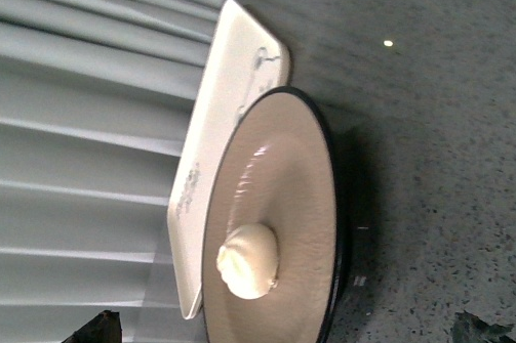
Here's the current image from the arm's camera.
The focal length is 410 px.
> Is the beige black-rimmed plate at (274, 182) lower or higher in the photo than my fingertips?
Higher.
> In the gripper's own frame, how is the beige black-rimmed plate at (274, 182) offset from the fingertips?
Right: 1.6 centimetres, down: 5.9 centimetres, forward: 22.5 centimetres.
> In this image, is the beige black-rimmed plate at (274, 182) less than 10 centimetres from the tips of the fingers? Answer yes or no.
No.
